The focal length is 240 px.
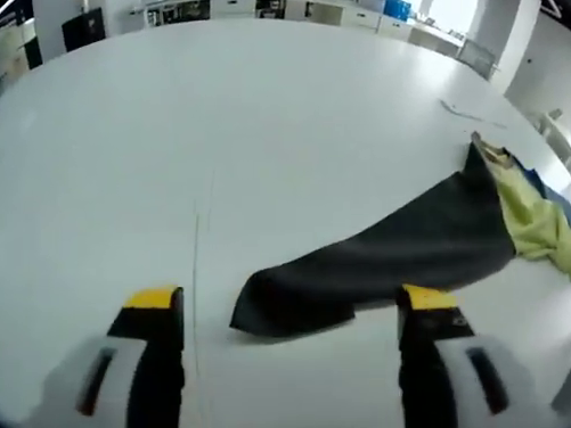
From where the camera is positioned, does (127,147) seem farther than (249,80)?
No

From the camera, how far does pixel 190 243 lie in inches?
7.19

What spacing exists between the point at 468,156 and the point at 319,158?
0.240 metres

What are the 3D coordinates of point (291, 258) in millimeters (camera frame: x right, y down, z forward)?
(4, 35, 185)

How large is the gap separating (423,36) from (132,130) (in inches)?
125.81

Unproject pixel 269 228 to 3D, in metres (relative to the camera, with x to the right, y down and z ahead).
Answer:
(-0.013, 0.012, 0.198)

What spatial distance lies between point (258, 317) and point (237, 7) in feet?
7.171

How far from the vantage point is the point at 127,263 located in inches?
6.44

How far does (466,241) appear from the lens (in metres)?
0.205

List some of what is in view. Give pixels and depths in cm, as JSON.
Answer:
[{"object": "grey sleeve", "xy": [393, 253], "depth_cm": 19.2}, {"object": "table", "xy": [255, 115], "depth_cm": 28.1}]

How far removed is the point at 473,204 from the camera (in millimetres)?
232

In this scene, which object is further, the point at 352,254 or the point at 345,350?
the point at 352,254

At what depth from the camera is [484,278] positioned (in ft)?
0.602

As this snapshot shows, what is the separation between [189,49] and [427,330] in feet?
1.948

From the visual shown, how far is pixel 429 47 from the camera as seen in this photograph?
2063 mm

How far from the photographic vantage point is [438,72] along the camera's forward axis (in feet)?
1.783

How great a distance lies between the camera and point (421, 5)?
3.262m

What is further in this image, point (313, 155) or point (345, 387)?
point (313, 155)
